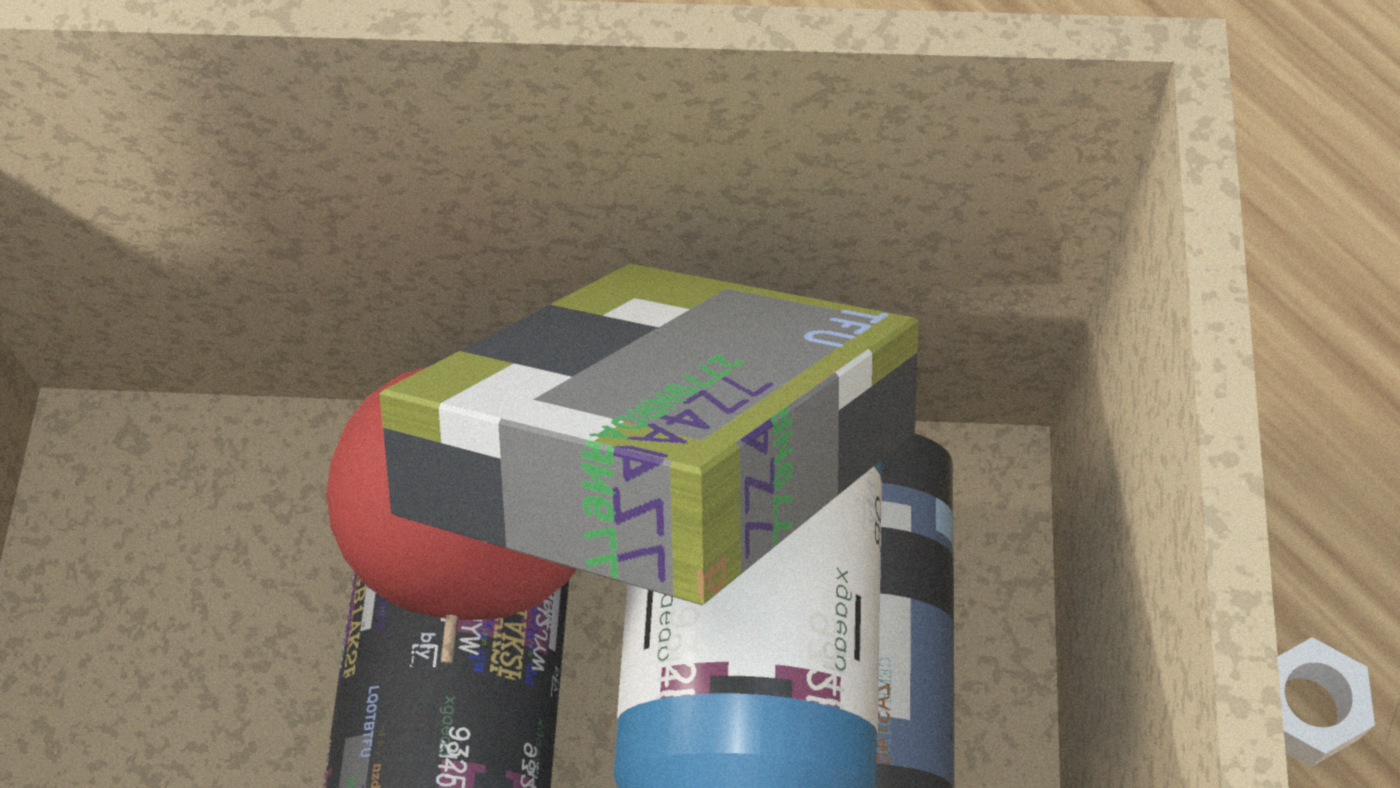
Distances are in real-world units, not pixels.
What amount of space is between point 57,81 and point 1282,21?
1.188 ft

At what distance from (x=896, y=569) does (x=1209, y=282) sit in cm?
13.2

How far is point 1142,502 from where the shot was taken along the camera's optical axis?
37.2cm

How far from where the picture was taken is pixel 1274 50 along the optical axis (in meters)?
0.56

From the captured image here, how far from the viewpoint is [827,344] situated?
36.5cm

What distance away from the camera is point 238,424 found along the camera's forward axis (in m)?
0.51

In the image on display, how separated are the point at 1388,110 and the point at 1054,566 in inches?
7.13

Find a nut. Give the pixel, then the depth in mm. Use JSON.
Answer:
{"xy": [1342, 689], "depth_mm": 468}

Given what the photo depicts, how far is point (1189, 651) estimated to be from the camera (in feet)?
1.06

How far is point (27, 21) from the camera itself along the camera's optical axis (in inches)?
14.50

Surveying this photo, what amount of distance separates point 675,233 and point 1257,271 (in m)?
0.19

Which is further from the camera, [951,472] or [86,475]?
[86,475]

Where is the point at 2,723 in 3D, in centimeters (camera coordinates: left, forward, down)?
(17.9, 47.9, 8.4)

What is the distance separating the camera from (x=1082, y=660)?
438 millimetres

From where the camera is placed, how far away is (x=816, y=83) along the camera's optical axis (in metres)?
0.37

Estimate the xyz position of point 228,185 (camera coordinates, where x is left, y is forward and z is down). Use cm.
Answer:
(10.5, 41.7, -4.7)

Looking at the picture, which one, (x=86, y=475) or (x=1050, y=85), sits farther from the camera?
(x=86, y=475)

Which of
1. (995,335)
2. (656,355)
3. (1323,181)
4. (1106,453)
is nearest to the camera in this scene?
(656,355)
